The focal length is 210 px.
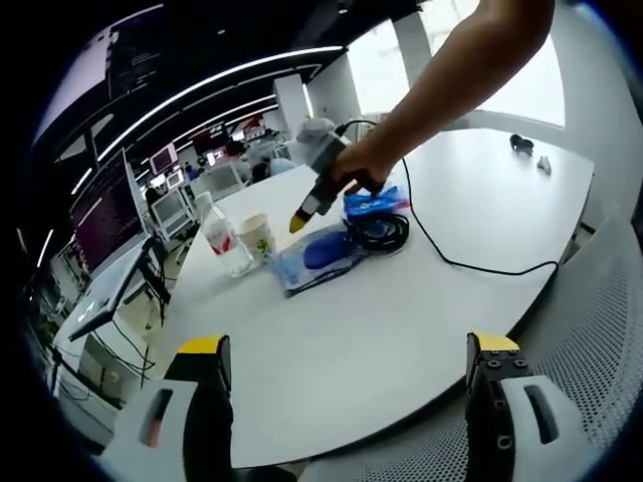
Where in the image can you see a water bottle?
(221, 236)

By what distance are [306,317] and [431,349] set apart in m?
0.17

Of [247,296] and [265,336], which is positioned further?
[247,296]

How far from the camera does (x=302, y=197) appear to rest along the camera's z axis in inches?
26.43

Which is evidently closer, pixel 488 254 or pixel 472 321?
pixel 472 321

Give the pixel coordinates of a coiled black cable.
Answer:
(386,231)

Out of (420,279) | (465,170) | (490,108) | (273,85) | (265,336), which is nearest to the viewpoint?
(265,336)

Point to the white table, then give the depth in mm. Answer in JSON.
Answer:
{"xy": [402, 311], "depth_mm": 253}

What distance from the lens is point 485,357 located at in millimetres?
73

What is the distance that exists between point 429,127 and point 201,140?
11.719 feet

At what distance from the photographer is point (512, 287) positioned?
223 mm

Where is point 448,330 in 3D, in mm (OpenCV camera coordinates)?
(124, 96, 212)

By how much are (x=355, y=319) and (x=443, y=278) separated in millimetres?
137

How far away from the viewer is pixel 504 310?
0.20 m

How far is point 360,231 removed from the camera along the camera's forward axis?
0.38m

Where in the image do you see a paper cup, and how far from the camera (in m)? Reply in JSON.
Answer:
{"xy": [258, 235], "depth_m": 0.371}

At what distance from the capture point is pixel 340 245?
377mm

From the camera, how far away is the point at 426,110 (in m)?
0.20

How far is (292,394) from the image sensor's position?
19.1 centimetres

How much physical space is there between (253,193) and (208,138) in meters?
2.74

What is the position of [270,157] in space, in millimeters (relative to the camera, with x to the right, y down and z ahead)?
(-1014, -1304, 2743)

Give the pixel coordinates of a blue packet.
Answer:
[376,201]
